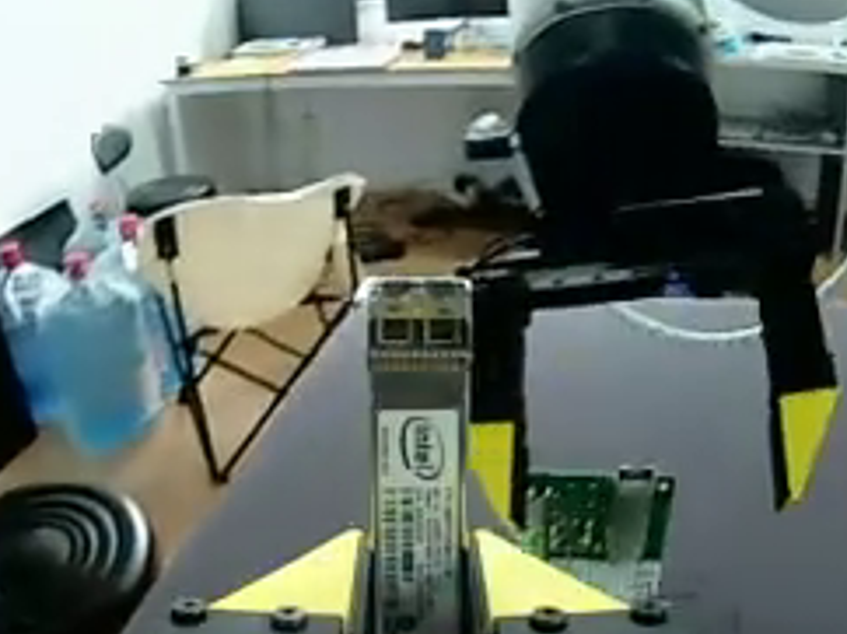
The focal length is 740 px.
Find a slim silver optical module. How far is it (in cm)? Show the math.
Location: (418, 502)
Edges: (372, 467), (463, 467)
Size in the image = 463 - 372 = 91 px
Physical size ≈ 1.3 cm
Distance = focal length · physical size / size in the image = 740 · 1.3 / 91 = 10.6 cm
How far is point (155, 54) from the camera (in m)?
2.75
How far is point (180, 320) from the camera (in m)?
1.53
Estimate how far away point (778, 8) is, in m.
0.33
